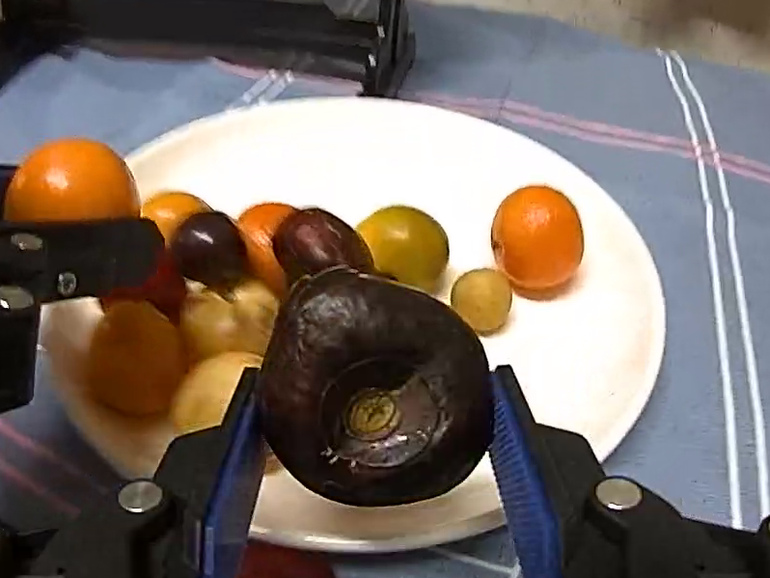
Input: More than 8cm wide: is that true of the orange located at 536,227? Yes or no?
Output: No.
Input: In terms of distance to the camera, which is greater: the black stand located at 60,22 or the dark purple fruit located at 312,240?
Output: The black stand.
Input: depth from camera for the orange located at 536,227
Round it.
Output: 24cm.
